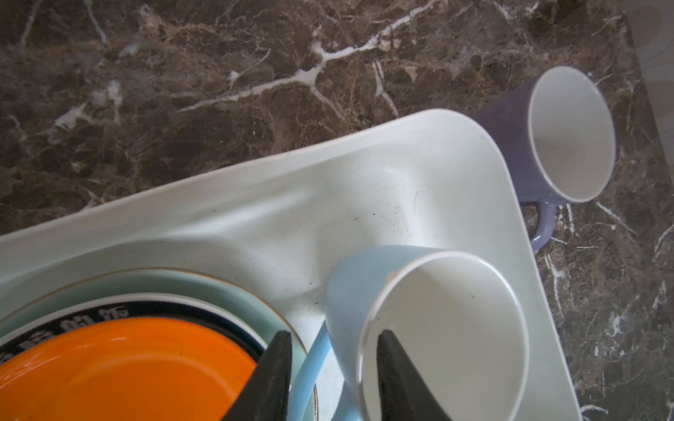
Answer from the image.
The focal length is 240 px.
Does the camera see point (569, 101) from a shorter distance than the mint-green plate located at (204, 286)? Return JSON.
Answer:
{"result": false}
The dark-rimmed plate located at (109, 316) is less than 11 inches from camera, true? Return JSON.
Answer:
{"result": true}
Checking: how far is point (585, 126) from my camera right now in inches? Return JSON.
Answer:
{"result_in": 7.1}
